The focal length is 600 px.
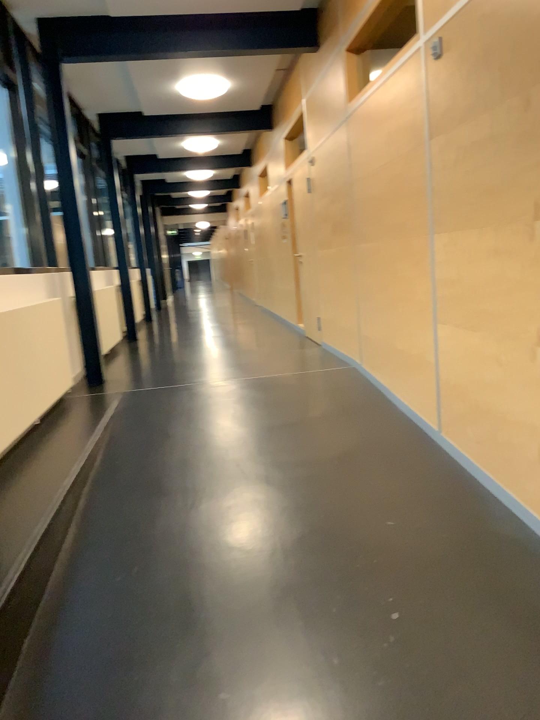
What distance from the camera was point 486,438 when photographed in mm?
2893

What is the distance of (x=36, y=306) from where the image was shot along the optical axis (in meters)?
3.87

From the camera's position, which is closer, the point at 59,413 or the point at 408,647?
the point at 408,647

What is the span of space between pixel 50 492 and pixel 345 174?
333cm

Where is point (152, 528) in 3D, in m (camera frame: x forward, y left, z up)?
(2.81, 0.55, -0.83)

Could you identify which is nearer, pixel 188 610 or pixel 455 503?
pixel 188 610

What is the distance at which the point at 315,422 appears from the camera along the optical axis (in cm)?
411

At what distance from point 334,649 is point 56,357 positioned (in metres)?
3.29

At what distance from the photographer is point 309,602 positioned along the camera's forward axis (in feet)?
7.24

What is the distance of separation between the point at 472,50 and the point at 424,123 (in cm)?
46

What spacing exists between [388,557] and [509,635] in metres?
0.58

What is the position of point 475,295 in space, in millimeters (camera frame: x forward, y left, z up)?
(2861, -990, 272)

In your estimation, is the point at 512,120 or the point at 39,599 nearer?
the point at 39,599

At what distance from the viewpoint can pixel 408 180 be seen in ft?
11.7

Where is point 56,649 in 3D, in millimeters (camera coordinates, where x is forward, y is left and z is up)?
(2059, 733, -1026)

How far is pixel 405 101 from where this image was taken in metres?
3.49

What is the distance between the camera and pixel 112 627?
7.03 feet

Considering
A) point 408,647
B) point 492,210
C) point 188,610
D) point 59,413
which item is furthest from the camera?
point 59,413

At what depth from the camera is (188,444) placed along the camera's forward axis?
3816mm

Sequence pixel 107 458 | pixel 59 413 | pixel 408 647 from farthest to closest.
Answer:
pixel 59 413
pixel 107 458
pixel 408 647

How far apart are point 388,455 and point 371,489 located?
0.47m

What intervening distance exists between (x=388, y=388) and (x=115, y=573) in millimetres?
2430

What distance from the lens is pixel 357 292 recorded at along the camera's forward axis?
4.70 meters
